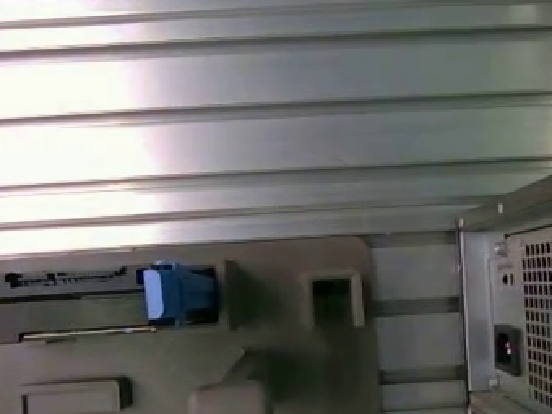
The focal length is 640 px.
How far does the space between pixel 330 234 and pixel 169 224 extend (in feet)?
0.31

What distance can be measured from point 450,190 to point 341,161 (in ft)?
0.22

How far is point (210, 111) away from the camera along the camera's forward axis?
38.7 centimetres

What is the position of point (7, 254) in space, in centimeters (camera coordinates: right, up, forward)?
(-15.5, -2.8, 38.1)

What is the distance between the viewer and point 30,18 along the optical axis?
0.40 metres

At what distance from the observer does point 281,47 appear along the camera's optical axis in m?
0.39

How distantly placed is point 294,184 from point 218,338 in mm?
99

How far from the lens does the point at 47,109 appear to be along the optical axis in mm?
390

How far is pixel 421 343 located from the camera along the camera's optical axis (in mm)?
364

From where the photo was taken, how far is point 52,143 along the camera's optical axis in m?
0.39

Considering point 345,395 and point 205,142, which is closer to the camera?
point 345,395

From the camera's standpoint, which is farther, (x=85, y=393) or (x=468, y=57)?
(x=468, y=57)

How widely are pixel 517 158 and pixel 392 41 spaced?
0.333 feet

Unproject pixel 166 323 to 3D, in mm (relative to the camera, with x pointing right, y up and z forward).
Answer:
(-38, -41, 226)

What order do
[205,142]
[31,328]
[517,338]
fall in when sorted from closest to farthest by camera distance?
[31,328]
[517,338]
[205,142]

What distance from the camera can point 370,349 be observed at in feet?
1.19

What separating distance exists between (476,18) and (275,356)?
0.765ft

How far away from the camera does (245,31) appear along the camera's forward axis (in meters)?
0.39

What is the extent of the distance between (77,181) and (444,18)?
0.24 m

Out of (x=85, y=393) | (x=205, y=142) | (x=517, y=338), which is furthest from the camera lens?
(x=205, y=142)

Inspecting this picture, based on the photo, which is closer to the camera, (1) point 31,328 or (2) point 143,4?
(1) point 31,328

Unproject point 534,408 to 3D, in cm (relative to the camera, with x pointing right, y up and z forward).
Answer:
(12.1, -9.4, 28.6)

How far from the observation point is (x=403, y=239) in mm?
373
